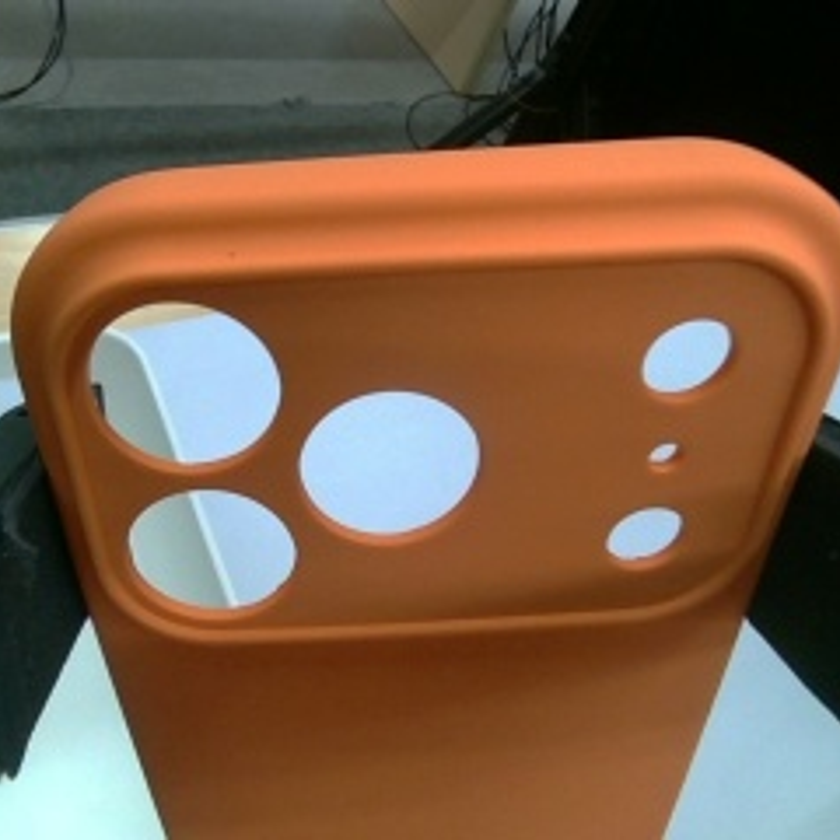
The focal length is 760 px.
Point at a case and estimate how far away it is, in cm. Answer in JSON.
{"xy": [425, 698], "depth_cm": 9.2}
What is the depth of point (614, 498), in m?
0.079
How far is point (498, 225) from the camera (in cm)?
6.5
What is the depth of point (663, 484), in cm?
7.8
